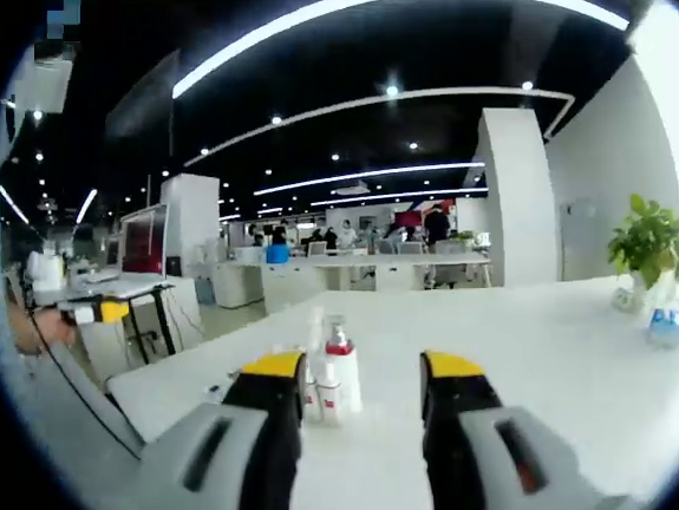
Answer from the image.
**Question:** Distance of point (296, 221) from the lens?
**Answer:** 16.9 feet

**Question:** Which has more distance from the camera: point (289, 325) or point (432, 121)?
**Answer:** point (432, 121)

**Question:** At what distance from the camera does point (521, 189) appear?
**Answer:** 6.6 feet

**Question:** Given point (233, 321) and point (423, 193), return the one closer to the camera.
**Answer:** point (233, 321)

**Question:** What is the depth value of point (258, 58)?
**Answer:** 5.8 feet

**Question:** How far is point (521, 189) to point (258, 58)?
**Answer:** 10.0 feet

